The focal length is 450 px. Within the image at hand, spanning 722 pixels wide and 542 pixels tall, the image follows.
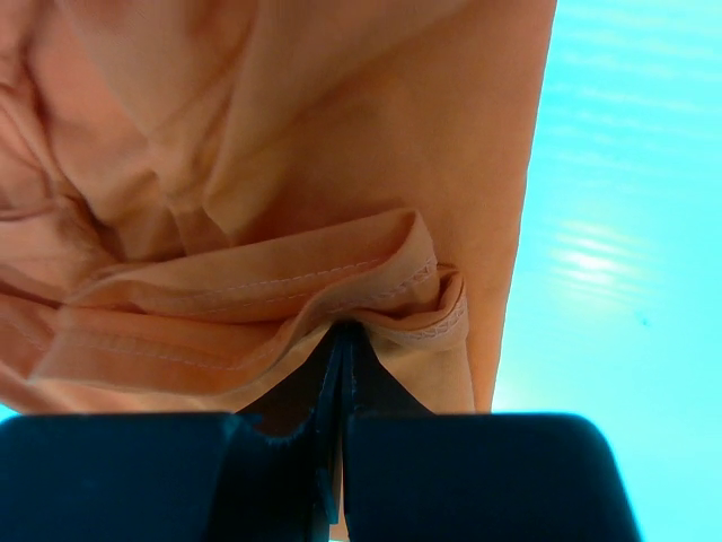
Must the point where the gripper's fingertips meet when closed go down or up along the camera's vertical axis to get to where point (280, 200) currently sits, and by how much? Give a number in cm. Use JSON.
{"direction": "up", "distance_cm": 4.4}

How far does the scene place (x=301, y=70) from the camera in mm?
123

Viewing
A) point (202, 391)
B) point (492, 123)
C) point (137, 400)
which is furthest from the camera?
point (137, 400)

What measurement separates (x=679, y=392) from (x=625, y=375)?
0.065 feet

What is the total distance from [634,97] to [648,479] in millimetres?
157

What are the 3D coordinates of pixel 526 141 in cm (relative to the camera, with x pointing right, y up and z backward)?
(4.6, 3.8, -12.6)

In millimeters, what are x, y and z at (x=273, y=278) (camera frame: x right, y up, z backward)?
(-31, -1, -153)

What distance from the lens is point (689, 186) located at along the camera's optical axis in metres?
0.115

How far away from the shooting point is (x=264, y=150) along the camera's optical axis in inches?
5.50

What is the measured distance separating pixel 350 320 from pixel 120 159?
0.315 ft

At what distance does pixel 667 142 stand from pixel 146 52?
0.461ft

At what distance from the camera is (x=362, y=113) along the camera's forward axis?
13.0 cm

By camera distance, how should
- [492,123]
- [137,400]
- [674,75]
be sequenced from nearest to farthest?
[674,75] < [492,123] < [137,400]

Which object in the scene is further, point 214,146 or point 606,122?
point 214,146

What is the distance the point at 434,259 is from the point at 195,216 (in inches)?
3.33

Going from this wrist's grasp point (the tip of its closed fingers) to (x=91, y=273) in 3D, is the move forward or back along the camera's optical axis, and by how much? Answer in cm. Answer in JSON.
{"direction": "forward", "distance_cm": 2.7}

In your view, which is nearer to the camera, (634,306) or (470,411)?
(634,306)

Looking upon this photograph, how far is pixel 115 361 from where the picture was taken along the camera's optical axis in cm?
17.3

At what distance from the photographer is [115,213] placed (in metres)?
0.166

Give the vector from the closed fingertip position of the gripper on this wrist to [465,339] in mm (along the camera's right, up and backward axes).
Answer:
(42, -4, -11)

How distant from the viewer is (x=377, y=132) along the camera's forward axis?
0.432 feet

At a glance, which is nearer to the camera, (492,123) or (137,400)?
(492,123)

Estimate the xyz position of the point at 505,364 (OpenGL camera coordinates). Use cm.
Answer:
(5.2, -3.3, -16.3)

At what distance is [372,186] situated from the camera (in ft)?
0.460

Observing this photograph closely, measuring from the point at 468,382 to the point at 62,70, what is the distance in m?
0.176

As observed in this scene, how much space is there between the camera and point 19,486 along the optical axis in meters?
0.030

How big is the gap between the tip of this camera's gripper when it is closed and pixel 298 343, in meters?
0.017
